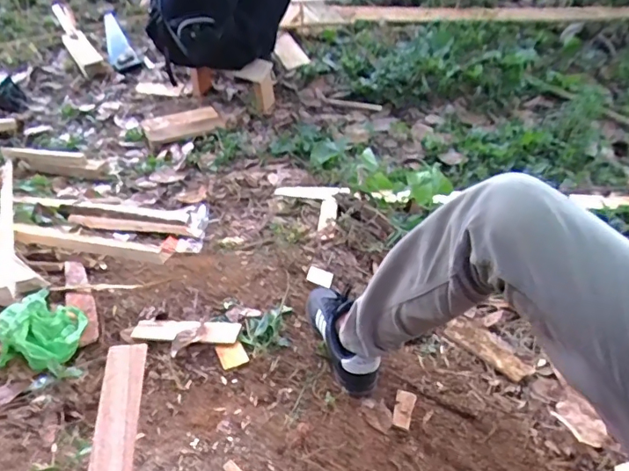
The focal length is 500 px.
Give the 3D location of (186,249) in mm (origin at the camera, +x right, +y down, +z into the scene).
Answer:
(-355, 38, 1395)

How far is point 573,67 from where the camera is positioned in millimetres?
2494

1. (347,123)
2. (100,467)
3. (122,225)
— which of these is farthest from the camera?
(347,123)

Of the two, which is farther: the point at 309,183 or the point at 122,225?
the point at 309,183

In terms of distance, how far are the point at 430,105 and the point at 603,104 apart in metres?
0.747

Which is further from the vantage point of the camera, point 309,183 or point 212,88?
point 212,88

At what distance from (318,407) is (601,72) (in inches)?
93.76

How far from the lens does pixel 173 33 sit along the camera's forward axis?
1928 millimetres

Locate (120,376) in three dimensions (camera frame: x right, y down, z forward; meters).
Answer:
(-0.201, 0.147, 0.524)

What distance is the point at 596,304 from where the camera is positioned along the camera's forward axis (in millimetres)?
499

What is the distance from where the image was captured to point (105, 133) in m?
2.069

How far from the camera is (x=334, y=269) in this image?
127.0 centimetres

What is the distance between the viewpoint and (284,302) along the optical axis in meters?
1.114

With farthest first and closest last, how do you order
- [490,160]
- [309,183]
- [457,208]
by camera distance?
[490,160] → [309,183] → [457,208]

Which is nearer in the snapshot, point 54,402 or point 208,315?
point 54,402

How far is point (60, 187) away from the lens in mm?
1768

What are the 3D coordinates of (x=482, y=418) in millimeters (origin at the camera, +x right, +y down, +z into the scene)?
(287, 313, 861)

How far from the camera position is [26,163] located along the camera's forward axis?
184.2 cm

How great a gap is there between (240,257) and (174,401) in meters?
0.514

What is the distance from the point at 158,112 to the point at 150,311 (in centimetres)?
136.6

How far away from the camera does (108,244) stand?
40.13 inches

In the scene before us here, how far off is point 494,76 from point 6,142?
222.6cm

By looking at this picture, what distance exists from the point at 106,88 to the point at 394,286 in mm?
2078
